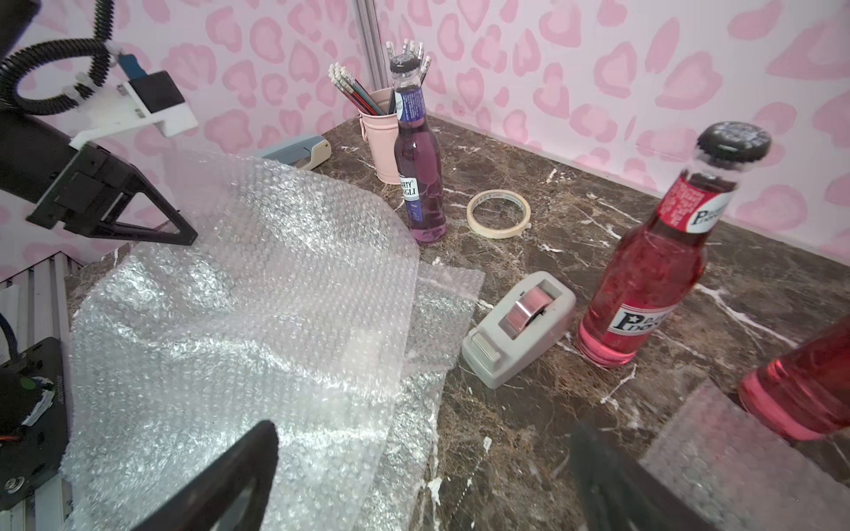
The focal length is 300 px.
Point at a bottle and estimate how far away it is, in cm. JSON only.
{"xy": [656, 264], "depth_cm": 19.9}
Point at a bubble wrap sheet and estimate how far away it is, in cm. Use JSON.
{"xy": [724, 463], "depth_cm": 23.5}
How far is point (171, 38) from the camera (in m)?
0.507
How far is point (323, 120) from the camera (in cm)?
74.4
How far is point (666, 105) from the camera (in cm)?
39.7
